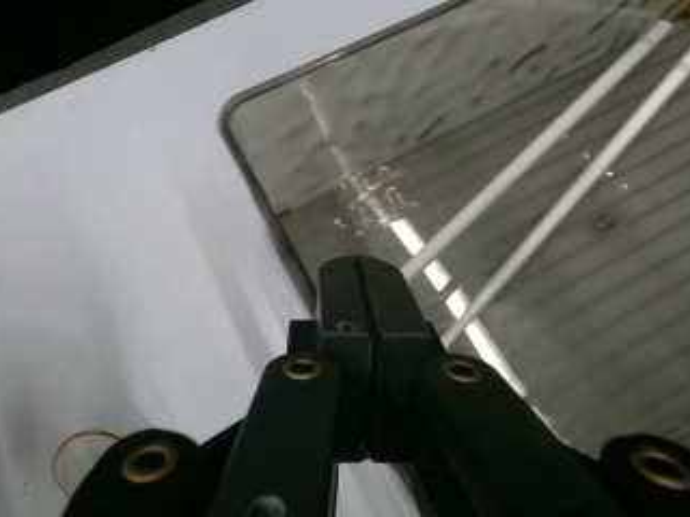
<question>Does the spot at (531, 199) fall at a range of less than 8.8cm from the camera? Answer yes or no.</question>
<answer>No.</answer>
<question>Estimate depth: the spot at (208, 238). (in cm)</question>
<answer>Roughly 21.4cm.</answer>
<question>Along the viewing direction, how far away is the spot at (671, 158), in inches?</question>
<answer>Roughly 8.7in.</answer>
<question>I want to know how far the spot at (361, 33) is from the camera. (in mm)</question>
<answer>Roughly 261mm.</answer>
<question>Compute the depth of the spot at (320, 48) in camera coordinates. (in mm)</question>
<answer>Roughly 257mm.</answer>
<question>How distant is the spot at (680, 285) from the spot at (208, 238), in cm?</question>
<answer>Roughly 19.9cm.</answer>
